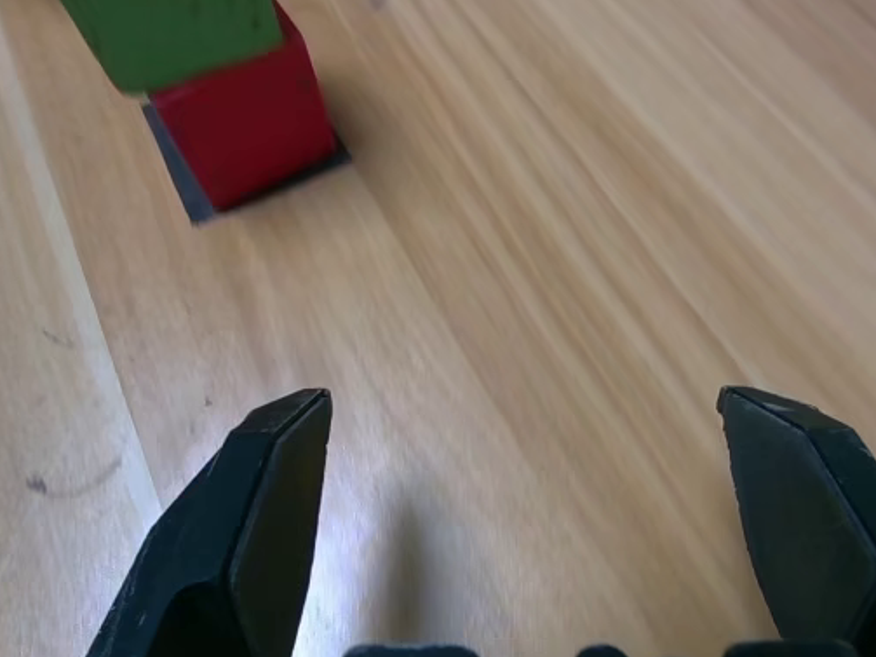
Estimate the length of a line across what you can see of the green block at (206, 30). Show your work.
Physical size ≈ 4.2 cm
Opposite edges: (80, 30), (279, 30)
Size in the image = 279 - 80 = 199 px
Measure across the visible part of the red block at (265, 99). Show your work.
Physical size ≈ 3.9 cm
Opposite edges: (180, 149), (314, 72)
Size in the image = √((314 - 180)² + (149 - 72)²) = 155 px
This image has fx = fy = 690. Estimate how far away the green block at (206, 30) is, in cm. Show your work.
Depth = focal length · physical size / size in the image = 690 · 4.2 / 199 = 14.6 cm
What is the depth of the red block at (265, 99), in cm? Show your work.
Depth = focal length · physical size / size in the image = 690 · 3.9 / 155 = 17.4 cm
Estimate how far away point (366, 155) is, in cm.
19.9
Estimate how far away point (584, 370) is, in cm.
16.7
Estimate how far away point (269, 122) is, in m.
0.178
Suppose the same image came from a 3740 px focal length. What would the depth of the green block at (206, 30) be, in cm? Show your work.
Depth = focal length · physical size / size in the image = 3740 · 4.2 / 199 = 78.9 cm
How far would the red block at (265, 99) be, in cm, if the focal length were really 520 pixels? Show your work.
Depth = focal length · physical size / size in the image = 520 · 3.9 / 155 = 13.1 cm
